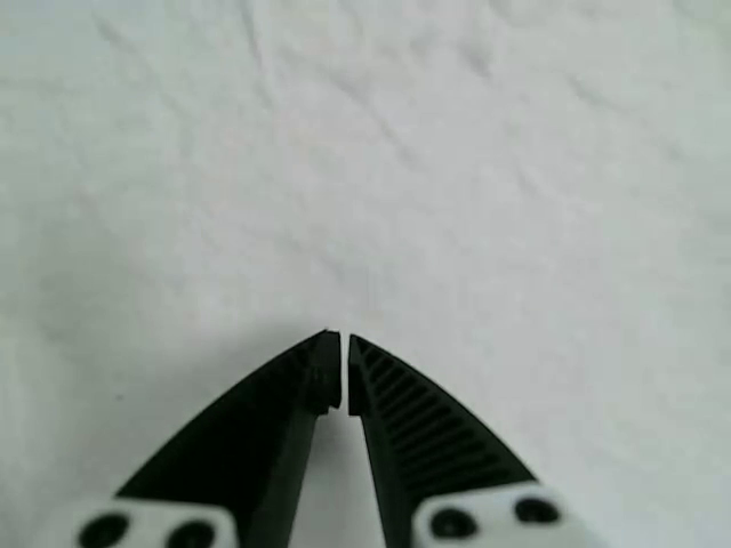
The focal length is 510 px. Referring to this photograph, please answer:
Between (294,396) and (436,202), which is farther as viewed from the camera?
(436,202)

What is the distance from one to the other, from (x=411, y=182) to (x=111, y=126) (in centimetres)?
9.8

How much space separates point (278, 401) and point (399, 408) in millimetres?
24

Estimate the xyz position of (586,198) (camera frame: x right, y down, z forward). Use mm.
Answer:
(60, -20, 140)

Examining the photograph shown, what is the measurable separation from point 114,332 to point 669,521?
0.158m

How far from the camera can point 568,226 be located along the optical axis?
140mm

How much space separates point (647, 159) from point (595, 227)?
0.023 m

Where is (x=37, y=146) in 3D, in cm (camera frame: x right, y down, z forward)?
(-10.6, -4.1, 16.8)

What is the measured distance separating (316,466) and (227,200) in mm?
81

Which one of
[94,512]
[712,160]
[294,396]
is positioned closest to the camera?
[94,512]

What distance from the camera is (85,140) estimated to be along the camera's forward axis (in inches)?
6.51

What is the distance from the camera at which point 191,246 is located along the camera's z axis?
155 millimetres

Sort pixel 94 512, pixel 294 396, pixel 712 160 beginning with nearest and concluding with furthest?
pixel 94 512 < pixel 294 396 < pixel 712 160

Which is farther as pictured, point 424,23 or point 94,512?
point 424,23

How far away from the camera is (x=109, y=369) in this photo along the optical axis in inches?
6.05

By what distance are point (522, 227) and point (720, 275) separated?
51mm

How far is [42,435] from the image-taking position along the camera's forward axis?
0.154m

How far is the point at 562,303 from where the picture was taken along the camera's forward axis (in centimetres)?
13.7

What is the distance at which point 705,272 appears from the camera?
0.133m

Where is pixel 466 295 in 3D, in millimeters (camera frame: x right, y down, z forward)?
(28, 6, 141)

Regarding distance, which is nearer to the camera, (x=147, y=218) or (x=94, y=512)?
(x=94, y=512)

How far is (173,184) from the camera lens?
0.159 meters

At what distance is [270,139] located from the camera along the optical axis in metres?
0.156
